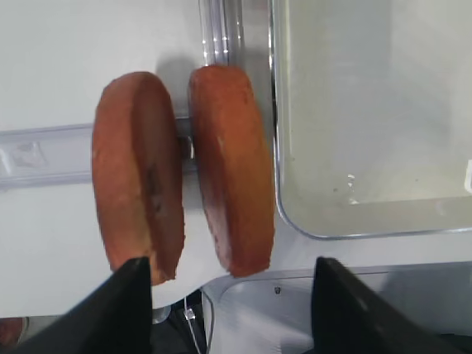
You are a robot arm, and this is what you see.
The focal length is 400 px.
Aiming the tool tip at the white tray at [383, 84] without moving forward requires 8.4 cm to the right and 3.7 cm up.
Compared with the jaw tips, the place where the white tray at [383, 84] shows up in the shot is higher.
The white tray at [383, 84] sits 22.3 cm from the camera.
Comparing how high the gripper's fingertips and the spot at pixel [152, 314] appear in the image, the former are higher.
